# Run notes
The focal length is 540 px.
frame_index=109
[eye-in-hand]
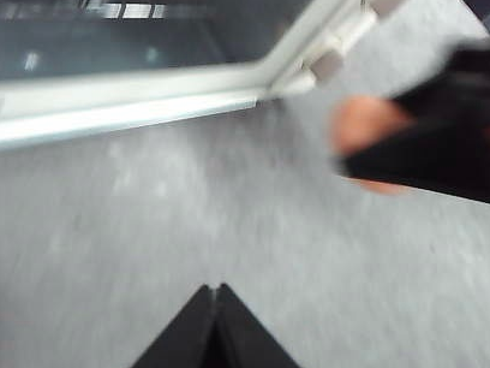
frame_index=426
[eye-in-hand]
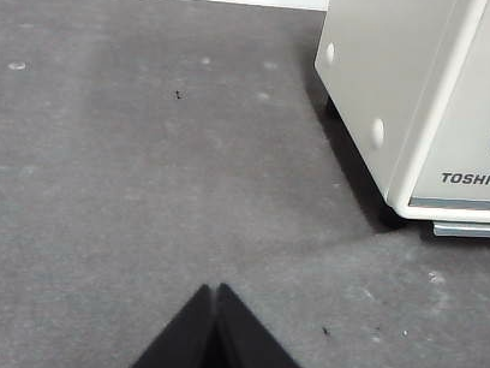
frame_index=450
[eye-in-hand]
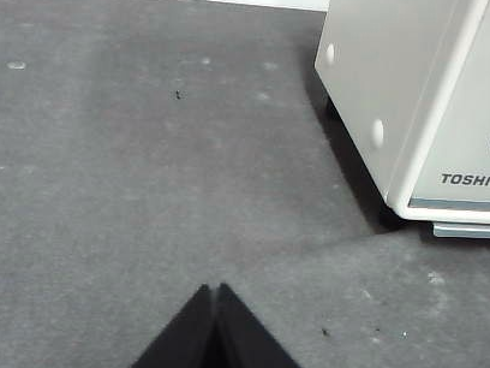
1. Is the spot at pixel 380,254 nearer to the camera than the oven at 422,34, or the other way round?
the oven at 422,34
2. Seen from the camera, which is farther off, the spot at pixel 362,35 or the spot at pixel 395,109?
the spot at pixel 362,35
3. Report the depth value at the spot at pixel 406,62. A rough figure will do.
30 cm
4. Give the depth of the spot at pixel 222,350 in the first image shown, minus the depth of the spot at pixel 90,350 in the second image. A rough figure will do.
-14 cm
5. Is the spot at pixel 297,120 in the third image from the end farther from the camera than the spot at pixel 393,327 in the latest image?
yes
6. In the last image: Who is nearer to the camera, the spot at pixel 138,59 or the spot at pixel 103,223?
the spot at pixel 103,223
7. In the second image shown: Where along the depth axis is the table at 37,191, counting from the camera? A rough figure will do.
33 cm
